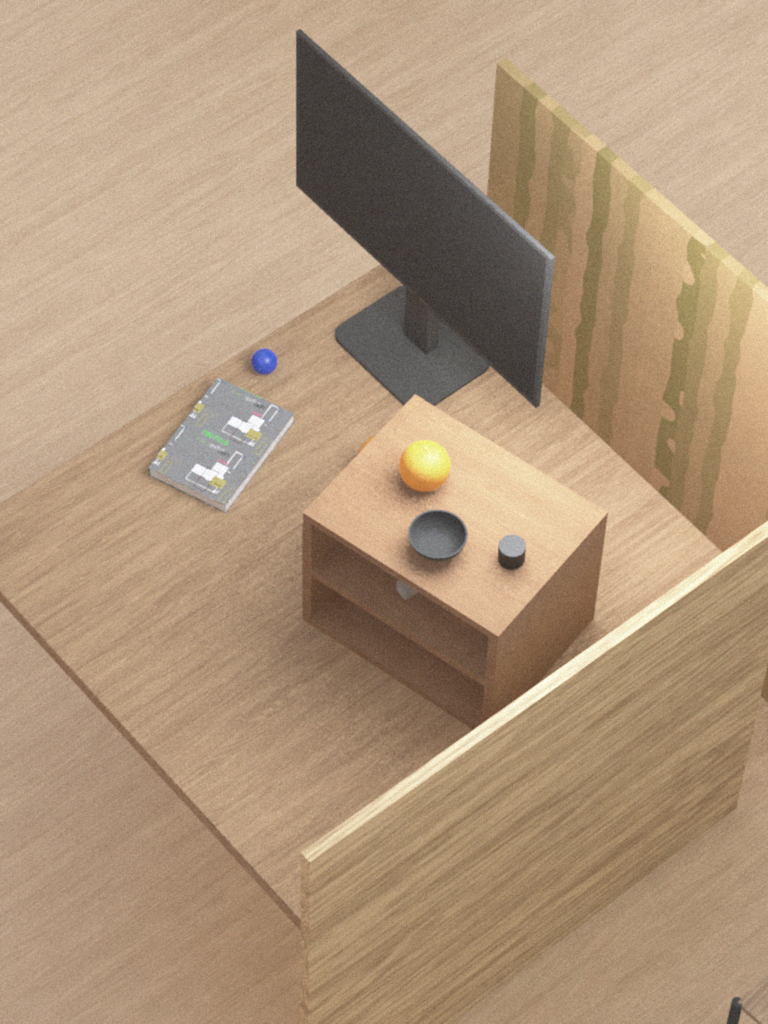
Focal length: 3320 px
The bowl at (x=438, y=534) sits 481 cm from the camera.
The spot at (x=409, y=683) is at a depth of 498 cm.
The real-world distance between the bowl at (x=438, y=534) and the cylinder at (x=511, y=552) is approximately 12 cm.
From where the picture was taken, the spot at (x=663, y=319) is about 533 cm away.
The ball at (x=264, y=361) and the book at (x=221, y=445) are 17 cm apart.
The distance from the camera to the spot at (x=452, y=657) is 485 cm.
